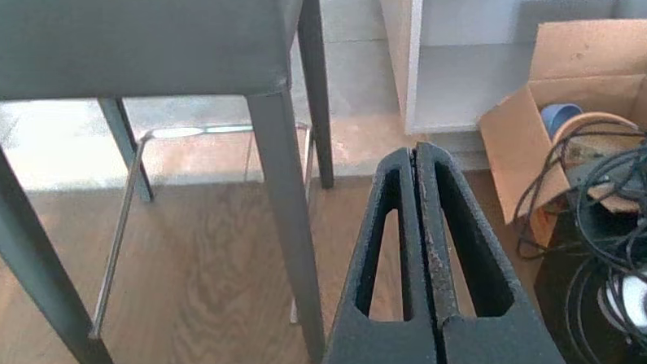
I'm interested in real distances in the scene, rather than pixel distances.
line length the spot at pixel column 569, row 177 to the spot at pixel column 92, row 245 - 89.3cm
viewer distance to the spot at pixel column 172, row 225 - 108.2cm
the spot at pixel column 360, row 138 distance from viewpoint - 123.3cm
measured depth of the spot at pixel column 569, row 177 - 82.6cm
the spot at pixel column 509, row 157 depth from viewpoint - 90.4cm
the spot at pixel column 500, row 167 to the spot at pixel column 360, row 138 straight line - 40.6cm
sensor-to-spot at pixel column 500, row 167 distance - 90.4cm
